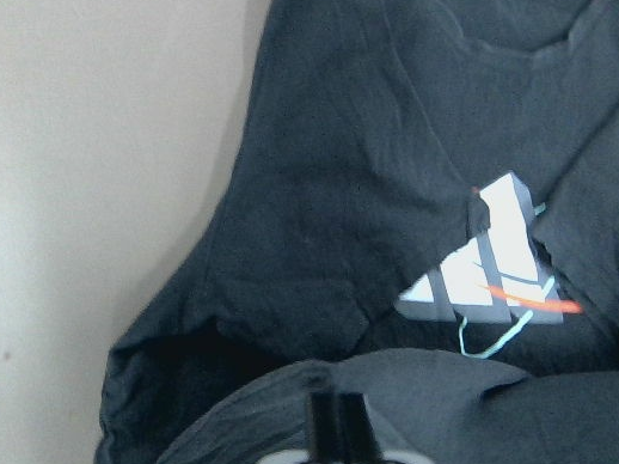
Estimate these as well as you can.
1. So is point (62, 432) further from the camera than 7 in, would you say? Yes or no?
Yes
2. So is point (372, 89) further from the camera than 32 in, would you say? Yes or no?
No
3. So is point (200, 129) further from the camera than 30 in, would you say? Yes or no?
No
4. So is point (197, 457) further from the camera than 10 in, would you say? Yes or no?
No
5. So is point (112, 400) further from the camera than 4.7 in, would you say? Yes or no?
Yes
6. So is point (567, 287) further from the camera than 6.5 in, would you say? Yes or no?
Yes
